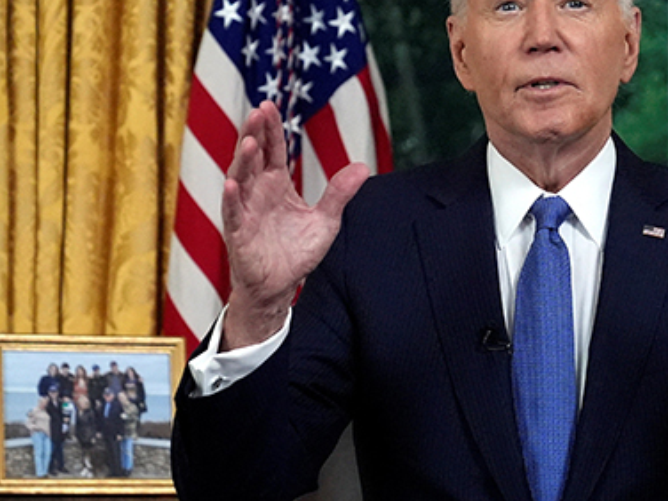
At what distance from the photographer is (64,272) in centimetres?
380

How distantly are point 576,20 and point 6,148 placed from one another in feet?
6.03

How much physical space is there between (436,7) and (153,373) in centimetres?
122

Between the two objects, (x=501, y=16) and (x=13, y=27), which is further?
(x=13, y=27)

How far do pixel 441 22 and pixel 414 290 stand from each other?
2061 millimetres

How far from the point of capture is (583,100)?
2.24 m

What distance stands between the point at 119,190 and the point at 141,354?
476mm

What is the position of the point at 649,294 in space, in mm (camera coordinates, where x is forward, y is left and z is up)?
(2131, -376, -53)

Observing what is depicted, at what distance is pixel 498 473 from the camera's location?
6.71 ft

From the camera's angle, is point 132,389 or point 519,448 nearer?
point 519,448

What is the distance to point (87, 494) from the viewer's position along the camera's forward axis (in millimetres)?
3325

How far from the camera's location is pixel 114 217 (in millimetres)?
3820

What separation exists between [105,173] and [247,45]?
16.0 inches

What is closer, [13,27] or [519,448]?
[519,448]

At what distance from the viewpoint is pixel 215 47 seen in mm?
3690

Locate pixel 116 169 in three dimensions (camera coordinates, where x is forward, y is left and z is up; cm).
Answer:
(382, 45, 17)

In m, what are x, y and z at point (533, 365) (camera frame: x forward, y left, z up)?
(2.12, -0.24, -0.14)

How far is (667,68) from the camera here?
4152 mm

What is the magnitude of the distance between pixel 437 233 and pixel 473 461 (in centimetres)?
32

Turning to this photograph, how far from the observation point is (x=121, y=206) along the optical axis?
12.4 ft

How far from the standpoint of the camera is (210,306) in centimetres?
368
